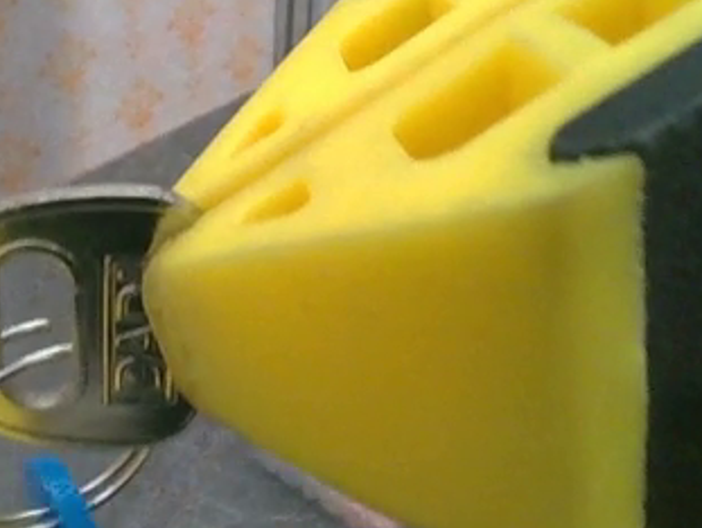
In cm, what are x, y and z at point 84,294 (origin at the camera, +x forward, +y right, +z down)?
(7.1, -2.2, 0.2)

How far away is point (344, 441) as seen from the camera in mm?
66

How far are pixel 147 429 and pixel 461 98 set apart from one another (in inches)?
1.53

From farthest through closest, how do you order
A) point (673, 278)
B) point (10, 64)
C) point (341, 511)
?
point (10, 64), point (341, 511), point (673, 278)

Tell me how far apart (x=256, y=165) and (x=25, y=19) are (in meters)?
0.653

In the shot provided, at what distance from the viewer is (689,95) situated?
0.047 metres

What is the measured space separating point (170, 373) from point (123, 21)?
2.347 ft

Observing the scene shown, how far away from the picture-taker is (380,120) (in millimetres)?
64

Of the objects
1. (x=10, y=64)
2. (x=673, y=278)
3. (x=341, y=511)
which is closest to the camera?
(x=673, y=278)

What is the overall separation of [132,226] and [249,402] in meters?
0.017

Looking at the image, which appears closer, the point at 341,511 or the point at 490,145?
the point at 490,145

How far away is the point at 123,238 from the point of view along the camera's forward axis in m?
0.069

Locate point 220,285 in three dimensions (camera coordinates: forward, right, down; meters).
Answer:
(0.063, -0.009, 0.002)

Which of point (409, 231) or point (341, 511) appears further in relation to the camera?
point (341, 511)

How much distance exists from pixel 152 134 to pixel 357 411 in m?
0.785

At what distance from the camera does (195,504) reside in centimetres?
48.2

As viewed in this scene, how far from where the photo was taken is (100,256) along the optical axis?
7.0cm

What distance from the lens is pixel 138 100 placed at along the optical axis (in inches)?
30.89

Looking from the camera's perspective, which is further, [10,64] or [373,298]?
[10,64]

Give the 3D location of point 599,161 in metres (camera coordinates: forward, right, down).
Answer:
(0.048, 0.013, -0.005)

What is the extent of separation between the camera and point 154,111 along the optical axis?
0.807 metres

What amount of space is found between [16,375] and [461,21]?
0.046 m

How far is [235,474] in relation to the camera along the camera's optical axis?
501 millimetres
